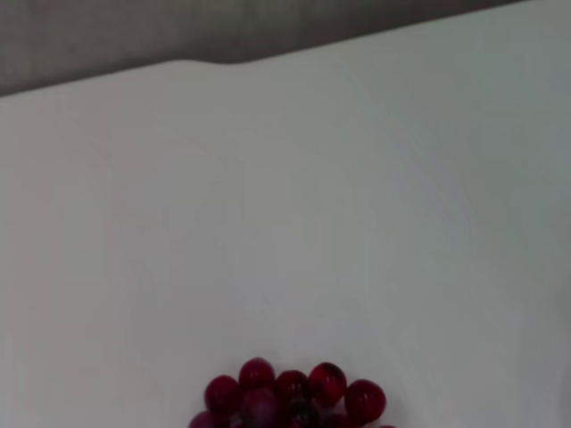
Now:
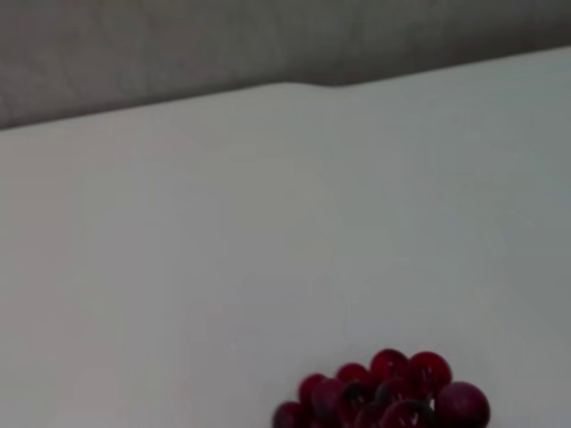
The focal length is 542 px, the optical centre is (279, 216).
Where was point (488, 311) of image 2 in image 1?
[373, 284]
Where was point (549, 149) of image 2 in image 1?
[436, 120]
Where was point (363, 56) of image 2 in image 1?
[261, 29]
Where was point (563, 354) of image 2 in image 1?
[438, 320]
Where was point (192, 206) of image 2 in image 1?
[89, 196]
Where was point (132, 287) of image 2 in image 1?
[28, 286]
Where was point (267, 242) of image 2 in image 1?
[166, 229]
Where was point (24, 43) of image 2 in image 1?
out of view
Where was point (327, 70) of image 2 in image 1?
[226, 44]
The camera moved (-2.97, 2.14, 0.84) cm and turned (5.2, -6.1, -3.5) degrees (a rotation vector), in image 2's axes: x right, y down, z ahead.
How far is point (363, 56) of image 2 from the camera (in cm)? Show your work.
Same point in image 1: (261, 29)
Lens distortion: small
Without the rotation = (261, 29) rotated by (-5.2, 6.1, 3.5) degrees = (328, 83)
Disparity in x = 328 - 363 = -35 px
Pixels from centre = 328 - 279 = 49 px
Depth = (focal length * move right - pixels from centre * move ahead) / disparity = (542 * (-2.97) - 49 * 0.84) / (-35) = (-1609.74 - 41.16) / (-35) = -1650.9 / (-35) = 47.2 cm
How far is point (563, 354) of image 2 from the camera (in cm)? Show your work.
Same point in image 1: (438, 320)
Lens distortion: small
Without the rotation = (438, 320) rotated by (-5.2, 6.1, 3.5) degrees = (499, 389)
Disparity in x = 499 - 563 = -64 px
Pixels from centre = 499 - 279 = 220 px
Depth = (focal length * move right - pixels from centre * move ahead) / disparity = (542 * (-2.97) - 220 * 0.84) / (-64) = (-1609.74 - 184.8) / (-64) = -1794.54 / (-64) = 28.0 cm
